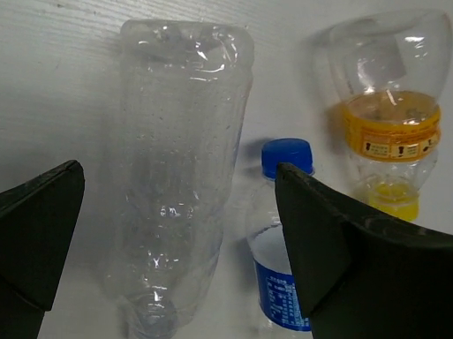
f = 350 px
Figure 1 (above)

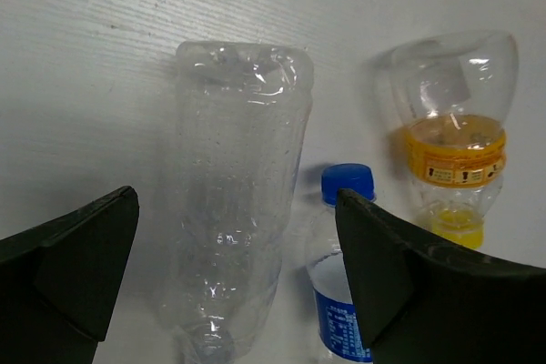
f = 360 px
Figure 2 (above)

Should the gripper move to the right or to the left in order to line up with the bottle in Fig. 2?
Right
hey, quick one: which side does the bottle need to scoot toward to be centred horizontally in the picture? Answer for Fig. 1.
Left
